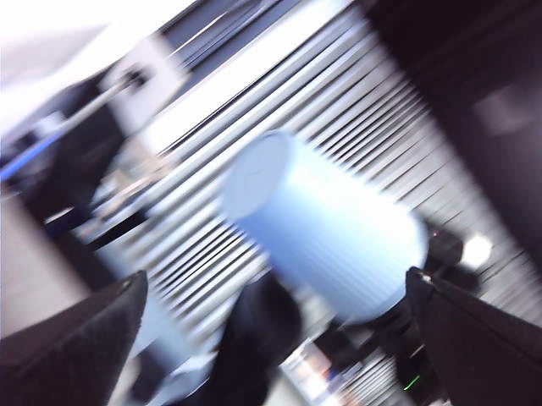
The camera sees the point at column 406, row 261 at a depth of 24 centimeters.
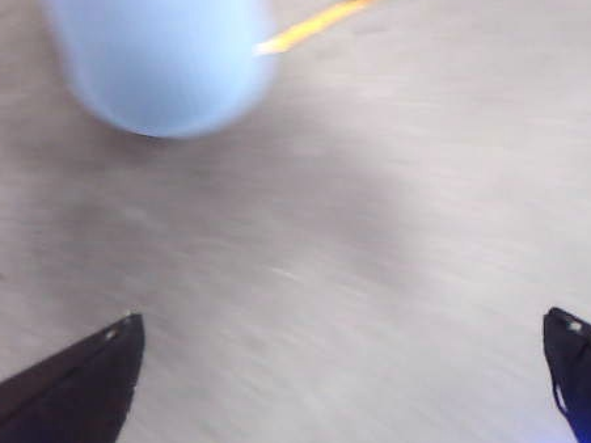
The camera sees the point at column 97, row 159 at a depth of 30 centimeters.
